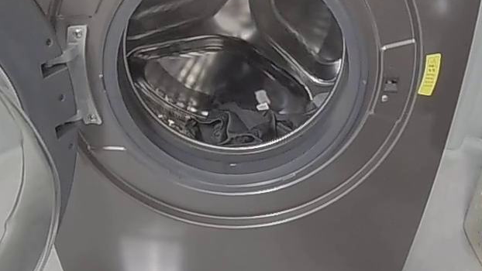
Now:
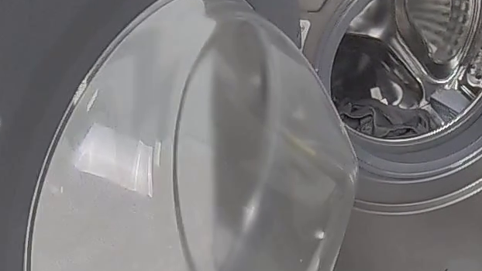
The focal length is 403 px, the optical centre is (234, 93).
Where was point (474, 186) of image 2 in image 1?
[319, 201]
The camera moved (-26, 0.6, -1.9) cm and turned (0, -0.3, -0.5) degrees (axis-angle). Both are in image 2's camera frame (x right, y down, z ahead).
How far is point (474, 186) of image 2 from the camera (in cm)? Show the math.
In image 1: (319, 201)
Lens distortion: too large to triangulate
Depth ≈ 57.4 cm
